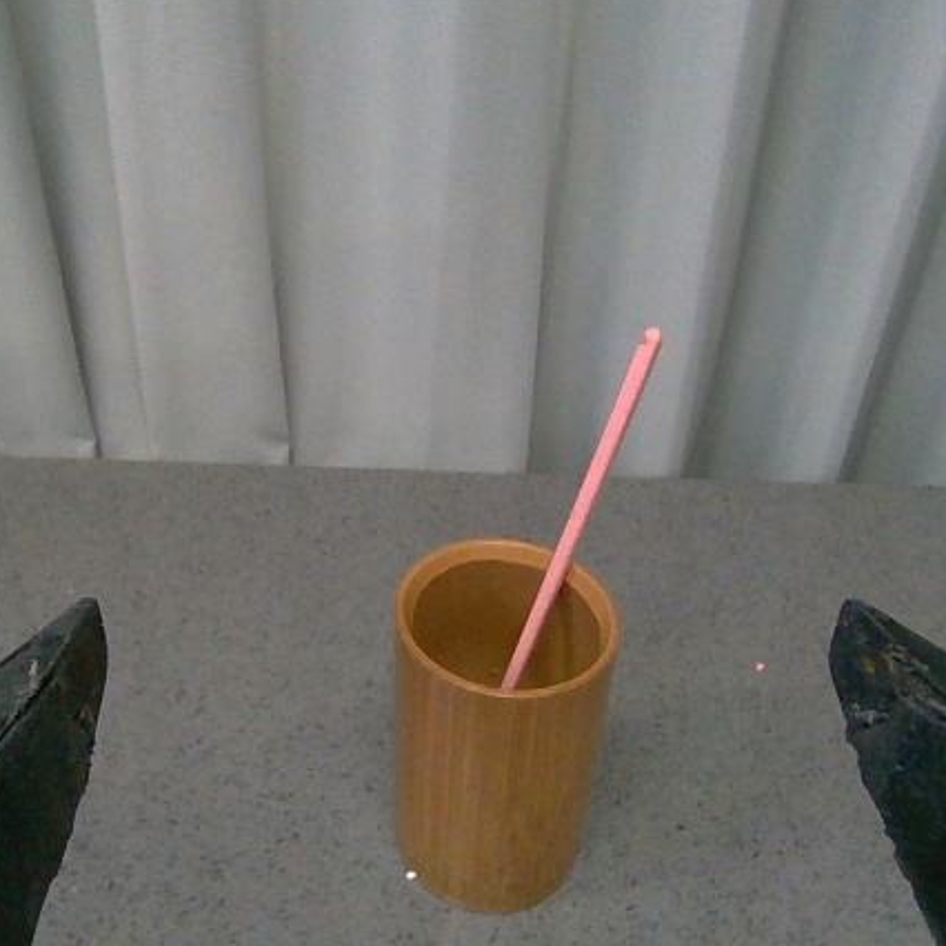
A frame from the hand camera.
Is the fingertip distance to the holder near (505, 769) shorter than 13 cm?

No.

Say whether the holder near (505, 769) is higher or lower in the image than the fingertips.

Lower.

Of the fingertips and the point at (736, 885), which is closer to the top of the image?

The fingertips.

